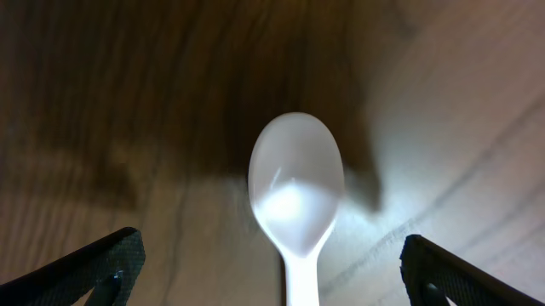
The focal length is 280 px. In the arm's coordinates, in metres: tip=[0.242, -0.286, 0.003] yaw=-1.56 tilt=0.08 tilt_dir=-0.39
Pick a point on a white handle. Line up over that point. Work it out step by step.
White handle: pixel (301, 277)
Spot straight below the gripper: (269, 241)
Offset right in the image ≈ 0.013 m
Offset up in the image ≈ -0.020 m
Image right, in the arm's axes = (cos(yaw), sin(yaw)) = (cos(-1.56), sin(-1.56)) = (0.011, -1.000)
Image up, in the arm's axes = (-sin(yaw), cos(yaw)) = (1.000, 0.011)
Move = offset right × image right + offset up × image up = 0.013 × (0.011, -1.000) + (-0.020) × (1.000, 0.011) = (-0.020, -0.013) m
Target = tip + move = (0.242, -0.286) + (-0.020, -0.013) = (0.222, -0.299) m
Length of the move = √((-0.020)² + (-0.013)²) = 0.024 m
Lined up to begin with (within 0.02 m)? 0.024 ≥ 0.02, so no
